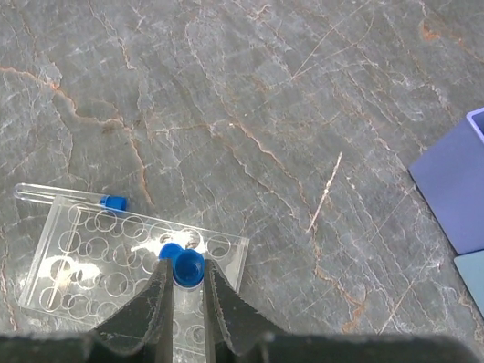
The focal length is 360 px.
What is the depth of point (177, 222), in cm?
26.5
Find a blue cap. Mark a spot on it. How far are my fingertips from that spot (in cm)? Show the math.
Where the fingertips would meet: pixel (190, 269), depth ≈ 14.9 cm
Blue cap: pixel (111, 202), depth ≈ 26.2 cm
Ahead = object depth − fingertip depth = 26.2 − 14.9 = 11.3 cm
Right of the fingertips ≈ -5.9 cm
Down from the fingertips ≈ -3.3 cm
Distance = √(ahead² + right² + down²) = √(11.3² + (-5.9)² + (-3.3)²) = 13.2 cm
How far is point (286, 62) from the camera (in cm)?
29.5
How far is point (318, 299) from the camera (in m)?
0.245
